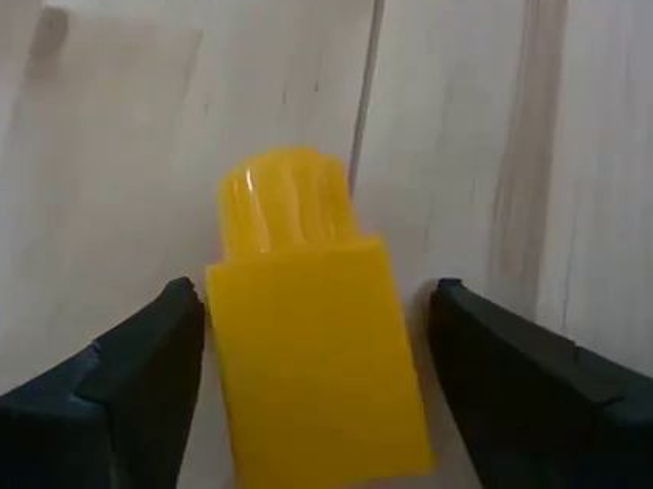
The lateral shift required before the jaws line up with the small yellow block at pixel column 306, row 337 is 0.005 metres to the left.
